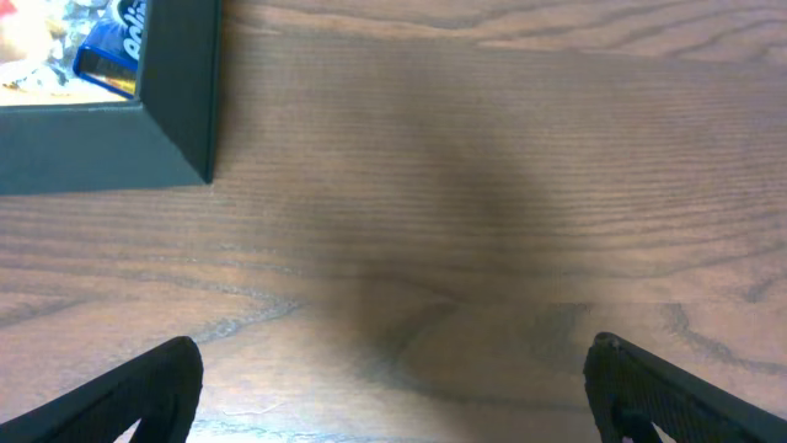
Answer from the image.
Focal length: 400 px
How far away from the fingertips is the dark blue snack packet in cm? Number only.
19.2
